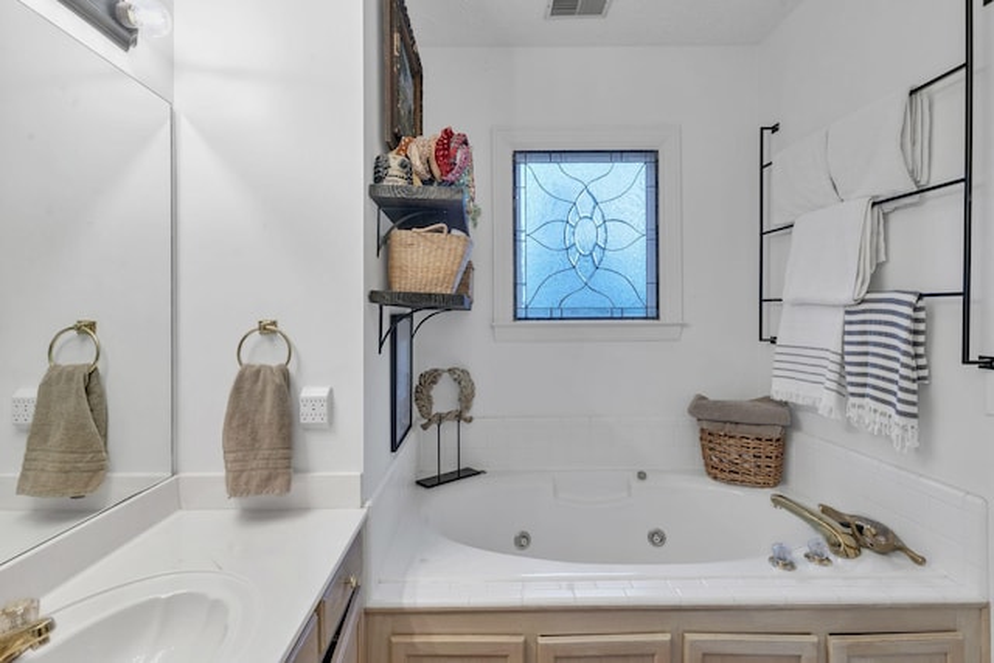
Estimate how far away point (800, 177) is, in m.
1.77
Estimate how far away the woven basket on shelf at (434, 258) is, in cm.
128.7
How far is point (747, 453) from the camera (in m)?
1.93
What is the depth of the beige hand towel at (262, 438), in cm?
116.1
